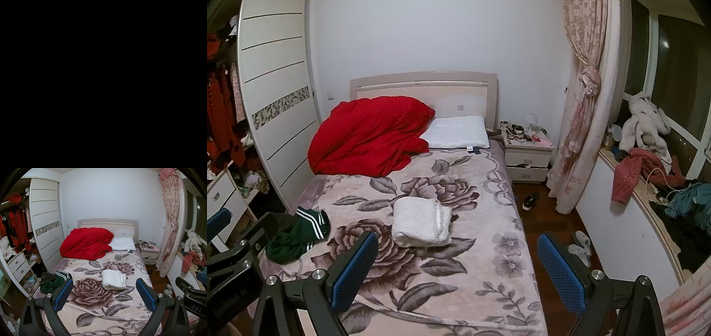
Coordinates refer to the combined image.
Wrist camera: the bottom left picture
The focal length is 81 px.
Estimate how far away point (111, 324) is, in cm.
47.8
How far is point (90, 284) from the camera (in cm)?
84.9
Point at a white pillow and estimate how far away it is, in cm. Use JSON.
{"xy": [123, 243], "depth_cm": 155.0}
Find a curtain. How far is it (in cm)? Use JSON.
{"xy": [169, 232], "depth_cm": 139.2}
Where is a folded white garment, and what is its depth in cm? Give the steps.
Pixel: (114, 281)
Edges: (101, 279), (126, 279)
Apparent span = 126 − 101 = 25 px
Actual span ≈ 28.2 cm
Depth = focal length × actual span / apparent span = 81 × 28.2 / 25 = 91.4 cm
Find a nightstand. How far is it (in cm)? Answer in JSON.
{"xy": [149, 254], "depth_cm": 160.3}
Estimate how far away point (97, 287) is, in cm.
81.5
